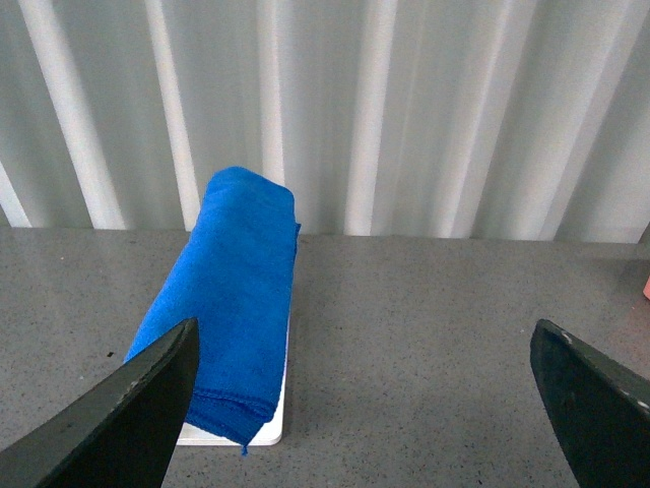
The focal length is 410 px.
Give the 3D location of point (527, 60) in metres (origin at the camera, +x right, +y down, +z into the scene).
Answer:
(0.286, -0.267, 0.567)

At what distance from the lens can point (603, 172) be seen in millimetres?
675

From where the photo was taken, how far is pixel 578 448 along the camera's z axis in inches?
3.31

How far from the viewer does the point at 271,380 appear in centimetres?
28.3

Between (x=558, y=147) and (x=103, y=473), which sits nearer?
(x=103, y=473)

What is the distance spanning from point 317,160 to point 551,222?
422mm

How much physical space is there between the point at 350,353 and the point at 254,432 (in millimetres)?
214

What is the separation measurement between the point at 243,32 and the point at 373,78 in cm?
18.6

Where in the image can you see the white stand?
(269,433)

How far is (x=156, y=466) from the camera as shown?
81 mm

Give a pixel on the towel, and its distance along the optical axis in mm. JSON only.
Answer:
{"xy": [239, 295], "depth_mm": 332}

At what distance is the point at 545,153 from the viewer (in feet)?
2.08

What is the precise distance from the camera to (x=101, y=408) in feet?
0.22

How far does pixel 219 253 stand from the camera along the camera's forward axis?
0.36 metres

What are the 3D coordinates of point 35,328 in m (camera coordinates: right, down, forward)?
(-0.348, 0.095, 0.482)

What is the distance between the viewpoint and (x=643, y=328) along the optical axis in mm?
534

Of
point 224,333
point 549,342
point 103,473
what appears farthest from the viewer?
point 224,333

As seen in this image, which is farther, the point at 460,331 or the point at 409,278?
the point at 409,278

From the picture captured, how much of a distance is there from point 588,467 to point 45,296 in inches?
24.45
